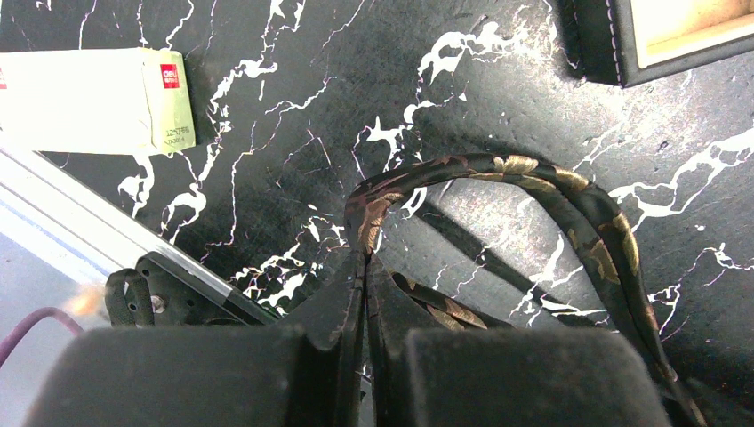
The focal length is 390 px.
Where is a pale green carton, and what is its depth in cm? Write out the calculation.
Pixel: (97, 97)
Edges: (97, 49), (97, 153)
Size in the image = 153 − 49 = 104 px
Physical size ≈ 5.7 cm
Distance from the camera = focal length × physical size ÷ size in the image = 390 × 5.7 ÷ 104 = 21.4 cm
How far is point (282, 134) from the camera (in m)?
0.226
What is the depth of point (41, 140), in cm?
22.5
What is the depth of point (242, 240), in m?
0.261
